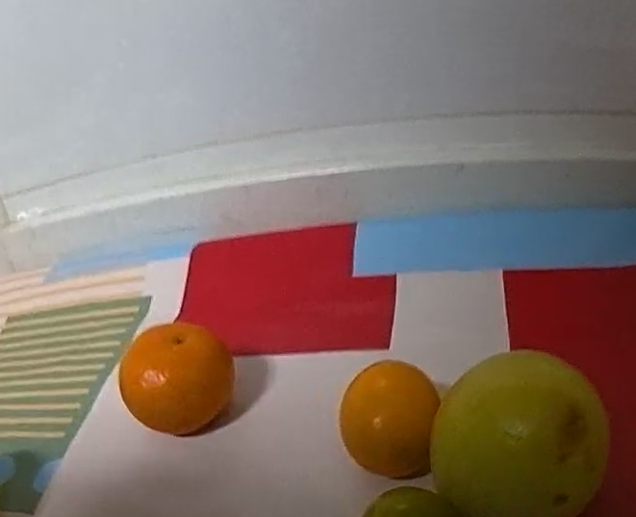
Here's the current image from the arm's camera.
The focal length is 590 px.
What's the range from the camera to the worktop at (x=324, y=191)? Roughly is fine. Approx. 12 inches.
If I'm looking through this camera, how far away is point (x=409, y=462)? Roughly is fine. Approx. 6 inches.
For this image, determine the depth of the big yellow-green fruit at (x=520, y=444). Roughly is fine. Approx. 5 inches.
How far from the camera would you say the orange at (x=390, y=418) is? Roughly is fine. Approx. 6 inches.
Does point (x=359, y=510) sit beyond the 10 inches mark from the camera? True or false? False.
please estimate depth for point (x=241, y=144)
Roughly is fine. Approx. 12 inches.
